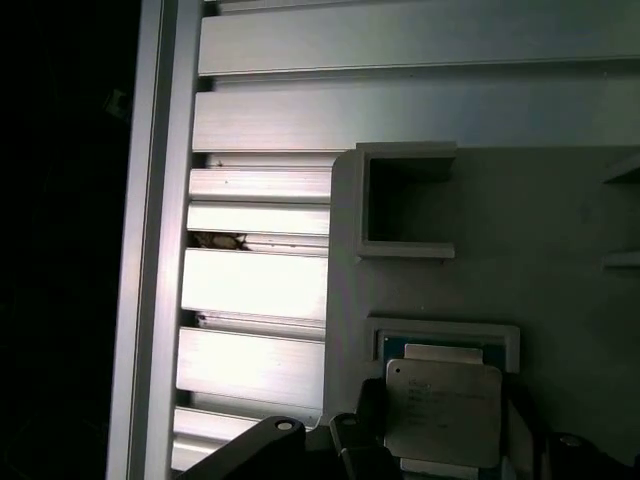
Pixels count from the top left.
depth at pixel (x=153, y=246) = 0.190 m
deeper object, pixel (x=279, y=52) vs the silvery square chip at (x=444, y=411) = Pixel (x=279, y=52)
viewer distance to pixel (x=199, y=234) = 0.193 m
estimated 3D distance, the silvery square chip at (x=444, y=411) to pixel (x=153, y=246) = 0.148 m
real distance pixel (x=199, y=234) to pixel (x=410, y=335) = 0.109 m
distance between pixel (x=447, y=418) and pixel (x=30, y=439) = 1.219 m
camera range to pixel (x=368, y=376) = 0.168 m
